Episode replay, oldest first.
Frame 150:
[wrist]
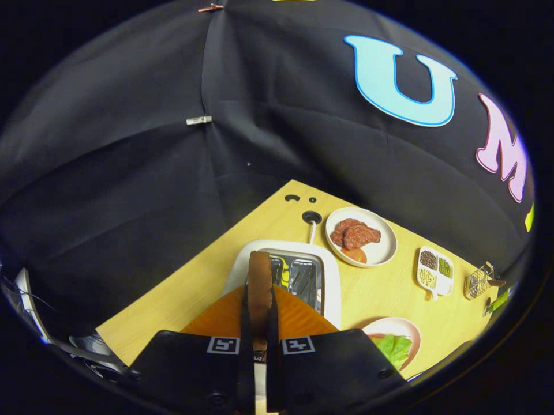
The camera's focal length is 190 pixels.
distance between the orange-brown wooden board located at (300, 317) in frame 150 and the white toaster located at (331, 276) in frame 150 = 4.3 in
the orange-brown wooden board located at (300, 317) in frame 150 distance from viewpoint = 3.7 in
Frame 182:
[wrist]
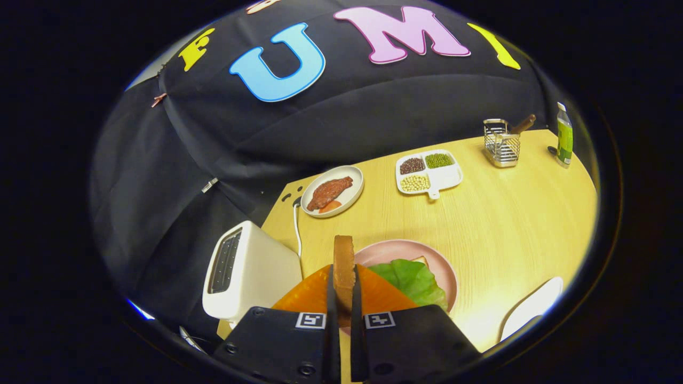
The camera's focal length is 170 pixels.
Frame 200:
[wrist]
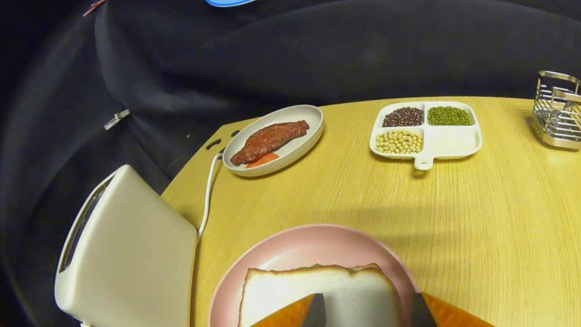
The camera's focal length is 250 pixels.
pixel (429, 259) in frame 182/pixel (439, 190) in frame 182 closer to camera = pixel (429, 259) in frame 182
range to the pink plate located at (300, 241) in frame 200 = 9.2 in
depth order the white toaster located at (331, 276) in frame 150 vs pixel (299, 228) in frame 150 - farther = pixel (299, 228) in frame 150
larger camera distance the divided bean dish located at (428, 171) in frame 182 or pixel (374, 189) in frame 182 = pixel (374, 189) in frame 182
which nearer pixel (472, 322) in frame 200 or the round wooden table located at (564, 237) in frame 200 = pixel (472, 322) in frame 200
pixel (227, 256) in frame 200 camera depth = 11.8 in
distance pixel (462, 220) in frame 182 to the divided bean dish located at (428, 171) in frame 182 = 6.3 in
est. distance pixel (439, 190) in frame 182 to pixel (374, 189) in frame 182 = 6.8 in
